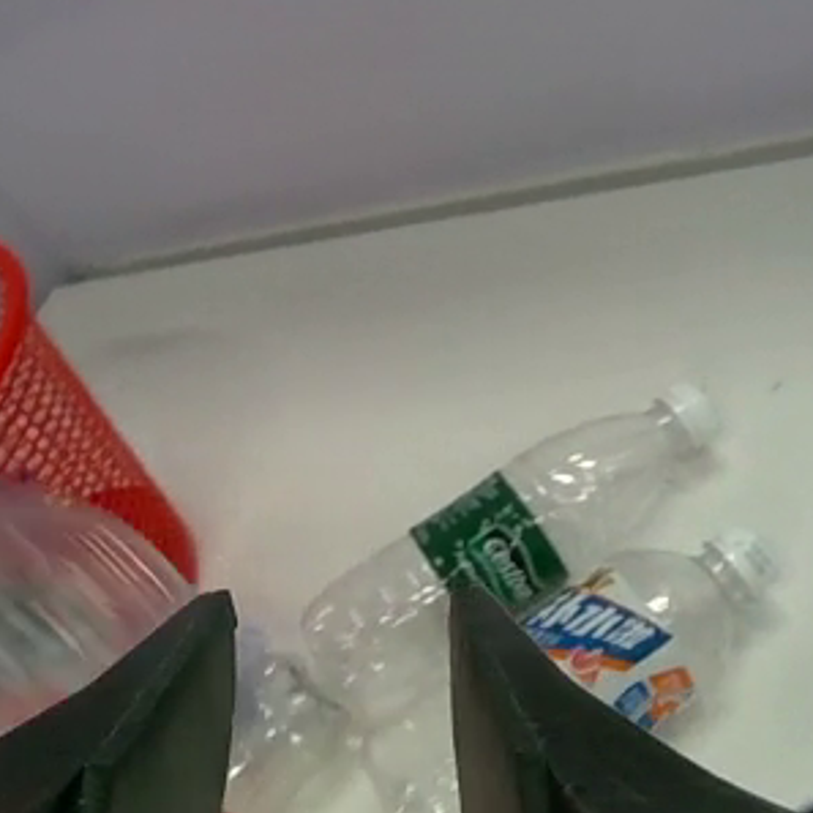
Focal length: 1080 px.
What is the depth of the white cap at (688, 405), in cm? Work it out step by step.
True size ≈ 3.3 cm
Endpoints: (673, 385), (714, 439)
Size in pixels = √((714 − 673)² + (439 − 385)²) = 68 px
Distance = focal length × true size / size in pixels = 1080 × 3.3 / 68 = 52.4 cm
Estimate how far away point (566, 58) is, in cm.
70.8
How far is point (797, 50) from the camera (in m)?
0.653
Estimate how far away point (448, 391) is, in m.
0.676
